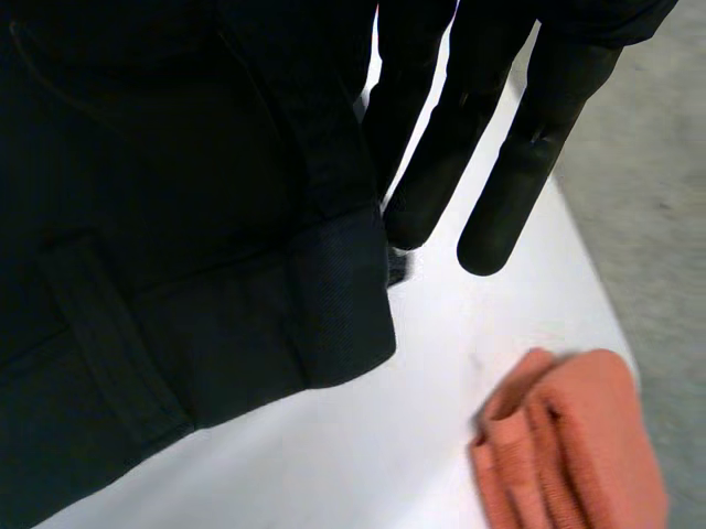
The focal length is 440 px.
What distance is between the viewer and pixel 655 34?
1.679 feet

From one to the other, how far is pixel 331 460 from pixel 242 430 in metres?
0.057

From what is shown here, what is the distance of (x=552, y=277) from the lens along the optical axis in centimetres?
51.2

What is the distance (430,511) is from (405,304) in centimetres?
13.2

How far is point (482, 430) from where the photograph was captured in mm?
325

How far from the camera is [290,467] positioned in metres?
0.215

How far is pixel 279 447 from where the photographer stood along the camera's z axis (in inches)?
8.41

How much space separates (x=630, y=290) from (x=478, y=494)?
460 mm

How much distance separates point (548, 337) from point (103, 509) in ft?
1.375

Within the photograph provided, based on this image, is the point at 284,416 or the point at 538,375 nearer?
the point at 284,416

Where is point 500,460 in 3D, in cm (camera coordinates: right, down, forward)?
(10.2, 13.4, 29.0)

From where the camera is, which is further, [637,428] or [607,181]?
[607,181]

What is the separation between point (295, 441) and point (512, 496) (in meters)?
0.166

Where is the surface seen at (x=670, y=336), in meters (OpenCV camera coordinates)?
(0.450, 0.106, 0.604)

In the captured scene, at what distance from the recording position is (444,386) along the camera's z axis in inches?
12.29

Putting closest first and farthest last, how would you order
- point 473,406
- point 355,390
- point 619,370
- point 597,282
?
point 355,390
point 473,406
point 619,370
point 597,282

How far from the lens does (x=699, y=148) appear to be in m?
0.520

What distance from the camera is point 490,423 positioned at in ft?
0.980

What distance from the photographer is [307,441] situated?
225 millimetres

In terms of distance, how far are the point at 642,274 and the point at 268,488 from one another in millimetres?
604

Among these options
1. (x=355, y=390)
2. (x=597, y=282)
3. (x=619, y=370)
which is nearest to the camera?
(x=355, y=390)

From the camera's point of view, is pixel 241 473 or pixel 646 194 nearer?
pixel 241 473

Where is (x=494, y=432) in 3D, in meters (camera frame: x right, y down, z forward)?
(0.099, 0.117, 0.295)
